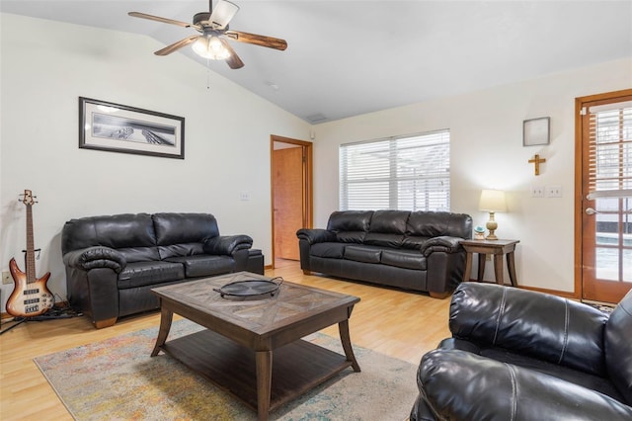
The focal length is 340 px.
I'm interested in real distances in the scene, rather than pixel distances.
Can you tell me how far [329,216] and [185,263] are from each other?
286 centimetres

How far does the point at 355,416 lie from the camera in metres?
1.70

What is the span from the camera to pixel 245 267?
159 inches

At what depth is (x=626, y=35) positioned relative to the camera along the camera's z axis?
3018 millimetres

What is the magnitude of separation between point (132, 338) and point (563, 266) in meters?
4.26

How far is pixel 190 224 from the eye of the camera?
4121 millimetres

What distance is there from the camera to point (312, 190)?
243 inches

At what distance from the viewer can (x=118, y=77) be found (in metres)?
3.84

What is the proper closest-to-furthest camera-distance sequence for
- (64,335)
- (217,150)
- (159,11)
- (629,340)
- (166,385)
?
(629,340) < (166,385) < (64,335) < (159,11) < (217,150)

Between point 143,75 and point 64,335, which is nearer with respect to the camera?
point 64,335

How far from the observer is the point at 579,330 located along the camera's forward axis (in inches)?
53.4

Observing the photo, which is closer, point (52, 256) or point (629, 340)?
point (629, 340)

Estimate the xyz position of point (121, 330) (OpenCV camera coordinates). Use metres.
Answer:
(-1.64, 1.01, 2.87)

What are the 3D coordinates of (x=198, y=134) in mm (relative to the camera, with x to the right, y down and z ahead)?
(-1575, -1017, 4582)

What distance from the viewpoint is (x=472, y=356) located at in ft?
3.11

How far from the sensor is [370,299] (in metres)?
3.71

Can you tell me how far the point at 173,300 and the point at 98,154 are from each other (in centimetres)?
247

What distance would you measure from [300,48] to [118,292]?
3.13 meters

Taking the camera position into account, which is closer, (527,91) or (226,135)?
(527,91)

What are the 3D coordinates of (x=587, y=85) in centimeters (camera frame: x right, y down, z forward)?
(280, -129, 352)

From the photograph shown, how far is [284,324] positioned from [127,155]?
3259 millimetres

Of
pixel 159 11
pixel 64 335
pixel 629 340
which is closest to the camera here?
pixel 629 340

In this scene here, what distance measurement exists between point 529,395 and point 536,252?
12.1 feet
